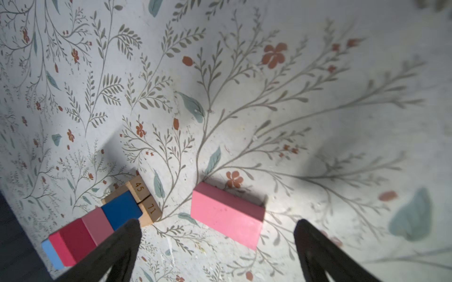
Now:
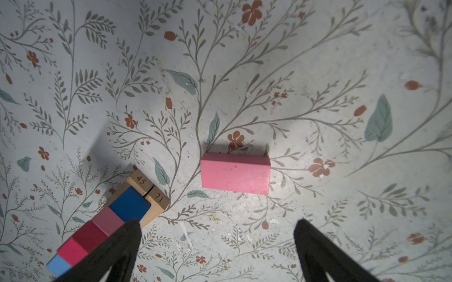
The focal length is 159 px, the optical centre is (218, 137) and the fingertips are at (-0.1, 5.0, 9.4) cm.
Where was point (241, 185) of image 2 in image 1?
[228, 229]
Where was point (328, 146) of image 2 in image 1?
[338, 222]
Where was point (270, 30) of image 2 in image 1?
[291, 78]
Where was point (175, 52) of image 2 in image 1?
[190, 78]
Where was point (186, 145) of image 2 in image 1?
[185, 168]
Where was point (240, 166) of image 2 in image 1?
[230, 210]
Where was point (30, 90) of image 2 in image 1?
[69, 81]
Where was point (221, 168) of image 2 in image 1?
[211, 206]
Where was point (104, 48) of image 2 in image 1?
[129, 59]
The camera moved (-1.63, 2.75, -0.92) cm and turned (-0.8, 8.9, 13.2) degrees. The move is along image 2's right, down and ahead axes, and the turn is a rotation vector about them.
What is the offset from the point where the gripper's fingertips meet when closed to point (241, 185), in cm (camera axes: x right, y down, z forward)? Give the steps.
In image 1: (228, 229)
Lens distortion: small
Without the rotation = (228, 229) rotated by (0.8, -8.9, -13.2) degrees = (224, 224)
Shift in y = 224 - 185 = 39 px
Pixels from centre = 224 - 137 = 87 px
Depth = (focal length * move down - pixels from centre * move ahead) / shift = (159 * 2.75 - 87 * (-0.92)) / 39 = (437.25 - (-80.04)) / 39 = 517.29 / 39 = 13.3 cm
Right of the camera ~ 1.9 cm
Down from the camera ~ 3.7 cm
Offset = (right, down, depth) - fingertips = (1.9, 3.7, 13.3) - (-0.1, 5.0, 9.4) = (2.0, -1.3, 3.9) cm
If I closed now, would that point be between the fingertips? no
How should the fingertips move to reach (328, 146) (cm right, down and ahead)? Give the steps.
In image 1: (338, 222)
Lens distortion: small, but non-square pixels can throw off triangulation
Depth by eye ~ 12.9 cm
Right of the camera = (x - centre x) * depth / focal length = (328 - 218) * 12.9 / 159 = 8.9 cm
Down from the camera = (y - centre y) * depth / focal length = (146 - 137) * 12.9 / 159 = 0.7 cm
Offset = (right, down, depth) - fingertips = (8.9, 0.7, 12.9) - (-0.1, 5.0, 9.4) = (9.0, -4.3, 3.5) cm
If I closed now, would that point be between the fingertips? no
